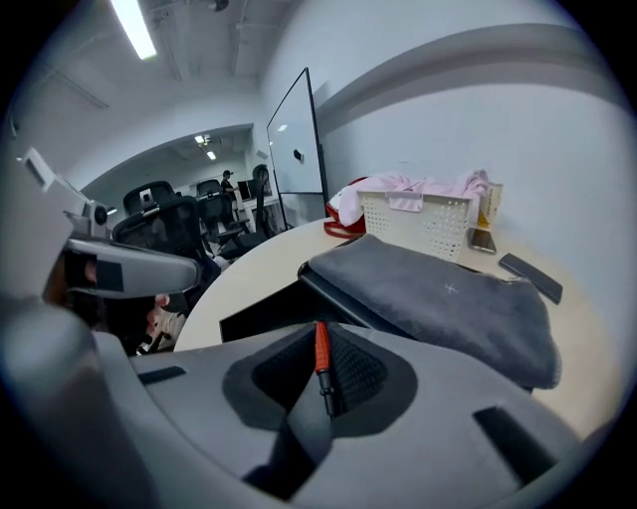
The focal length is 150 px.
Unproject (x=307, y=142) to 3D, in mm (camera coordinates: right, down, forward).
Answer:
(-88, -761, 916)

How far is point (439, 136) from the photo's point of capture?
0.459 meters

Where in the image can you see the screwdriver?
(321, 363)

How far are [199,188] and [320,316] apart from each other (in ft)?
7.244

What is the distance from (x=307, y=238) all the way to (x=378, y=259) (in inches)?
14.02

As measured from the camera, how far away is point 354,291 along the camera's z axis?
0.443 feet

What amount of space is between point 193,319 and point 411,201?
0.463 meters

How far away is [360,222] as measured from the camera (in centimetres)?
41.1

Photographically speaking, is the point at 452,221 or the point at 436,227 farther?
the point at 436,227

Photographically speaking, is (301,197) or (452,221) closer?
(452,221)

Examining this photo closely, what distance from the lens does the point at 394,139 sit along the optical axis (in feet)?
2.156

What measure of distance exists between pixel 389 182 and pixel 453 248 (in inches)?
10.30

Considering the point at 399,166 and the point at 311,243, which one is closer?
the point at 311,243

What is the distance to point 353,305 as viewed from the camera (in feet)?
0.430

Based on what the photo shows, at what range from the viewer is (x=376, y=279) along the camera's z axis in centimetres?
14.0

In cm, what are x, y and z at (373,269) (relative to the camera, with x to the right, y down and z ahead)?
(5.9, 2.1, 15.6)

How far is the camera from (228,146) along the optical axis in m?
3.704

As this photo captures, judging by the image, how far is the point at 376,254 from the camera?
0.185m
